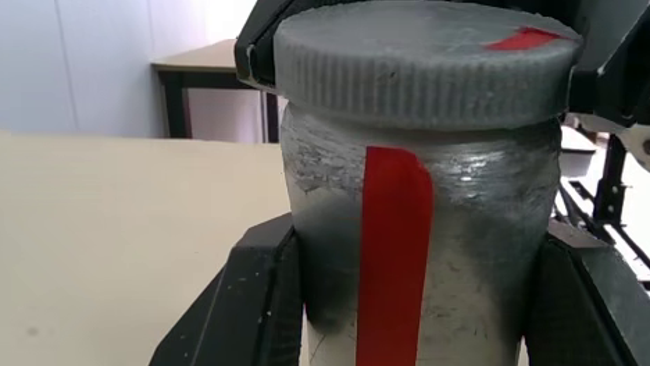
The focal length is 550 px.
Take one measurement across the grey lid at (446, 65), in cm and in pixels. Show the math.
Actual size ≈ 4.0 cm
Edge pixels: (276, 57), (568, 71)
Size in pixels = sqrt((568 - 276)^2 + (71 - 57)^2) = 292 px
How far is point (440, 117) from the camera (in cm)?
6.6
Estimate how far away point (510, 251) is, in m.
0.077
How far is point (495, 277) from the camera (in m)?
0.077
